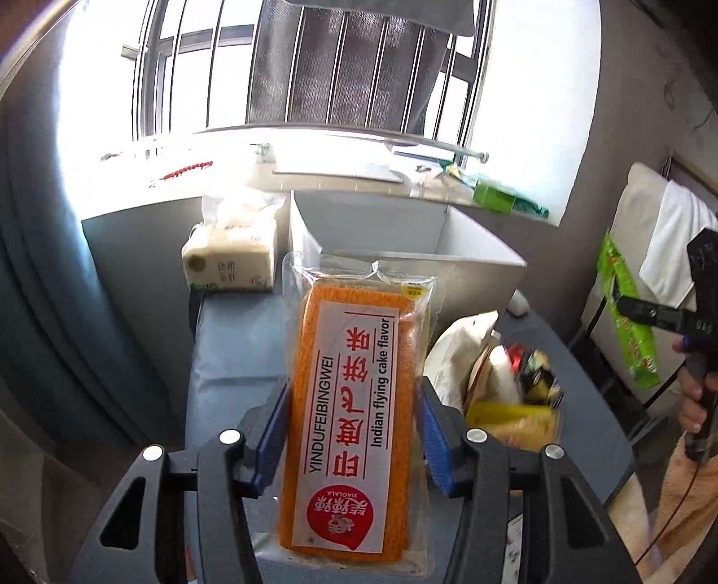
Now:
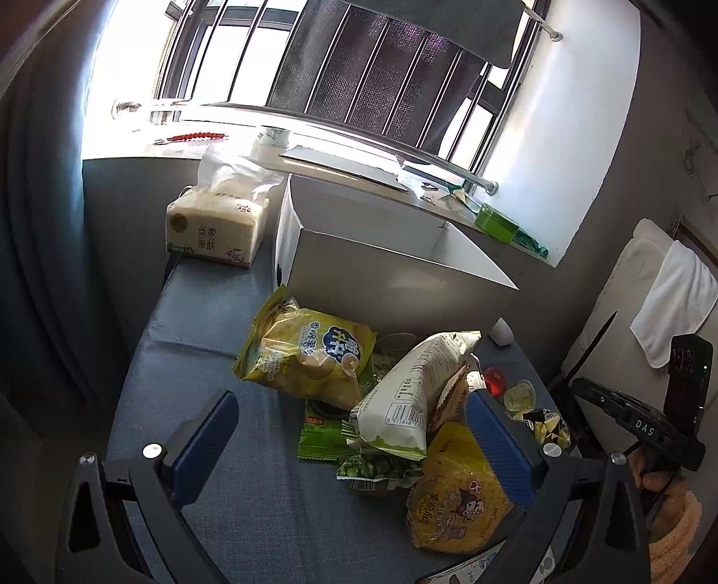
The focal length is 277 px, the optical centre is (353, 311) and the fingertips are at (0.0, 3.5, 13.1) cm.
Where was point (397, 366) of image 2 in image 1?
[429, 359]
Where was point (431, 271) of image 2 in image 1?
[445, 263]
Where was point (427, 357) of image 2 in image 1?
[454, 348]
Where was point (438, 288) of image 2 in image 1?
[453, 276]
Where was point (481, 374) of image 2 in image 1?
[504, 348]
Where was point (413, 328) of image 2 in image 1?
[437, 317]
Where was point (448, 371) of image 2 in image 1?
[473, 356]
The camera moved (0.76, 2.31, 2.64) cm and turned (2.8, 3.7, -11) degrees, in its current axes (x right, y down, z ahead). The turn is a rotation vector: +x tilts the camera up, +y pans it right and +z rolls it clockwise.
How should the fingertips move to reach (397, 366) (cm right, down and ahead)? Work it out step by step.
In image 1: (429, 359)
Lens distortion: too large to triangulate
Depth ≈ 22.0 cm
Right of the camera ≈ 3.6 cm
Down from the camera ≈ 4.5 cm
From the fingertips = (right, down, depth) − fingertips = (3.6, 4.5, 22.0) − (0.0, 3.5, 13.1) = (3.6, 1.0, 8.9) cm
If I closed now, would that point be between the fingertips? no
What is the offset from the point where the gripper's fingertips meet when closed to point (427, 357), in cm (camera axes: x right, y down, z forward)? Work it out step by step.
In image 1: (454, 348)
Lens distortion: too large to triangulate
Depth ≈ 21.3 cm
Right of the camera ≈ 5.9 cm
Down from the camera ≈ 3.7 cm
From the fingertips = (right, down, depth) − fingertips = (5.9, 3.7, 21.3) − (0.0, 3.5, 13.1) = (5.9, 0.2, 8.2) cm
If I closed now, would that point be between the fingertips? no
